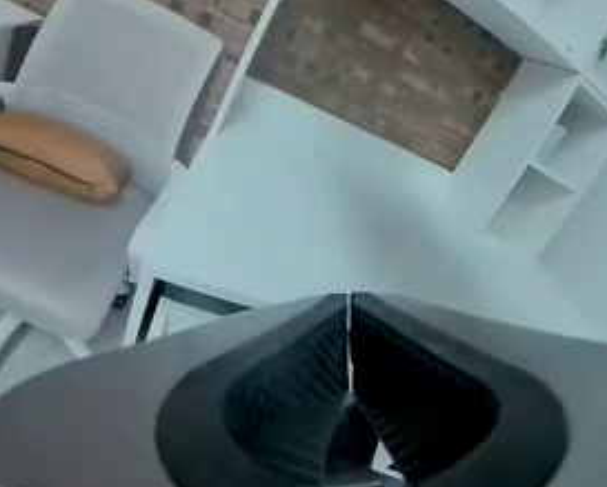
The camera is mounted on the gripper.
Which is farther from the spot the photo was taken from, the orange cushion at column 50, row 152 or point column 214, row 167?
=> the orange cushion at column 50, row 152
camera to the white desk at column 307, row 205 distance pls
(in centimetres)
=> 58.0 cm
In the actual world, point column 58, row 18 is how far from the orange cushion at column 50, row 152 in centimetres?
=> 34.1 cm
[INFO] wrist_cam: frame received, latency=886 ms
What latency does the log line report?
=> The reported latency is 886 ms.
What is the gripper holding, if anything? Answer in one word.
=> Nothing
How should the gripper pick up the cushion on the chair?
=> Open the fingers wide, pinch a corner or edge of the soft cushion, and lift it gently.
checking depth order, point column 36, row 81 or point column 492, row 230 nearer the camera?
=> point column 36, row 81
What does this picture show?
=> A gripper with dark ribbed fingers points toward an empty white desk with shelves, with a pale chair holding a cushion beside it and a brick-patterned wall behind.
